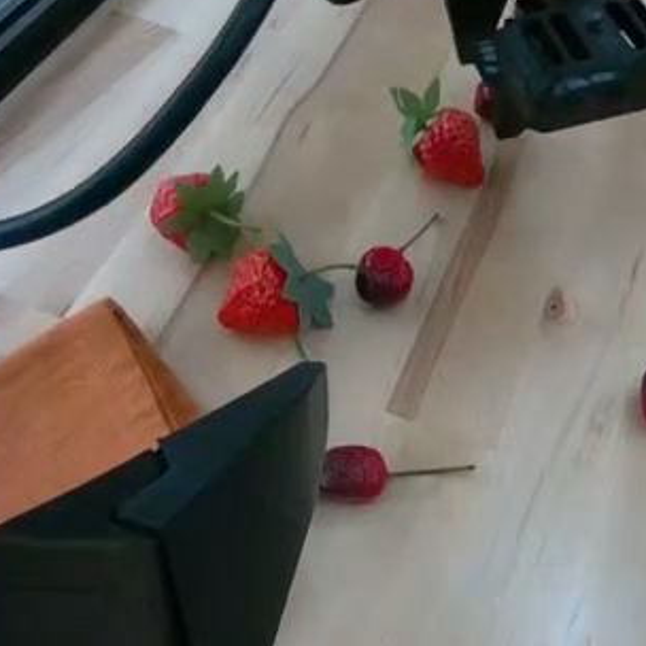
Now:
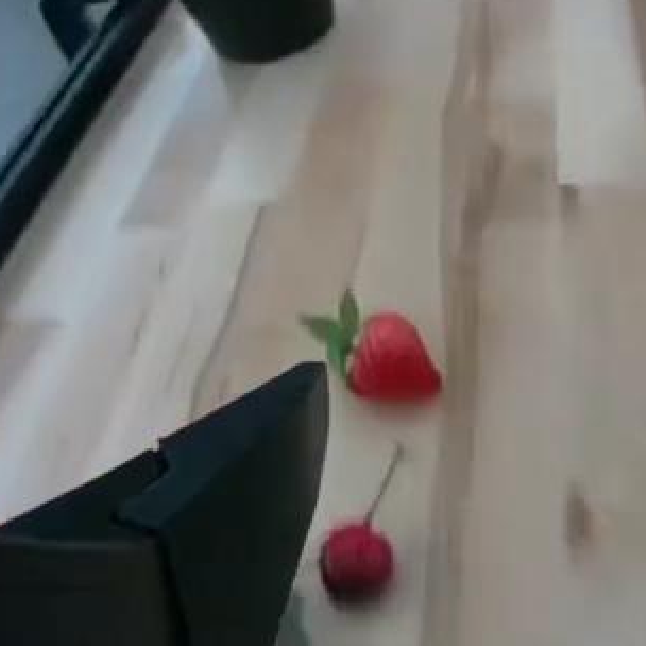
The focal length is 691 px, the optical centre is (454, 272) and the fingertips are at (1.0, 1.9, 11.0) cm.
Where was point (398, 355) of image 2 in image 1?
[458, 144]
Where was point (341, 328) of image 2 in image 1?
[422, 107]
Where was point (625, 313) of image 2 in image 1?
[642, 177]
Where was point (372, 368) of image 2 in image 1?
[439, 145]
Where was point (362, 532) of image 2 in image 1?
[394, 256]
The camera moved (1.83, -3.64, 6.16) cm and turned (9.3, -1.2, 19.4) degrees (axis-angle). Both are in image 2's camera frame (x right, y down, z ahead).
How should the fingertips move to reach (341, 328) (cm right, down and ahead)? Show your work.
Same point in image 1: (422, 107)
Lens distortion: small
Corrected for the turn = (422, 107) rotated by (-9.3, 1.2, -19.4) degrees = (404, 237)
Disparity in y = 237 - 328 = -91 px
Pixels from centre = 237 - 272 = -35 px
Depth = (focal length * move down - pixels from centre * move ahead) / disparity = (691 * (-3.64) - (-35) * 6.16) / (-91) = (-2515.24 - (-215.6)) / (-91) = -2299.64 / (-91) = 25.3 cm
Right of the camera = (x - centre x) * depth / focal length = (341 - 454) * 25.3 / 691 = -4.1 cm
Down from the camera = (y - centre y) * depth / focal length = (328 - 272) * 25.3 / 691 = 2.1 cm
Offset = (right, down, depth) - fingertips = (-4.1, 2.1, 25.3) - (1.0, 1.9, 11.0) = (-5.1, 0.2, 14.3) cm
Would closing now pinch that exact spot? no
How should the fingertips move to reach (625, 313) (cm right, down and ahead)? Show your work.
Same point in image 1: (642, 177)
Lens distortion: small
Corrected for the turn = (642, 177) rotated by (-9.3, 1.2, -19.4) degrees = (631, 229)
Disparity in y = 229 - 313 = -84 px
Pixels from centre = 229 - 272 = -43 px
Depth = (focal length * move down - pixels from centre * move ahead) / disparity = (691 * (-3.64) - (-43) * 6.16) / (-84) = (-2515.24 - (-264.88)) / (-84) = -2250.36 / (-84) = 26.8 cm
Right of the camera = (x - centre x) * depth / focal length = (625 - 454) * 26.8 / 691 = 6.6 cm
Down from the camera = (y - centre y) * depth / focal length = (313 - 272) * 26.8 / 691 = 1.6 cm
Offset = (right, down, depth) - fingertips = (6.6, 1.6, 26.8) - (1.0, 1.9, 11.0) = (5.6, -0.3, 15.8) cm
Would closing now pinch that exact spot? no
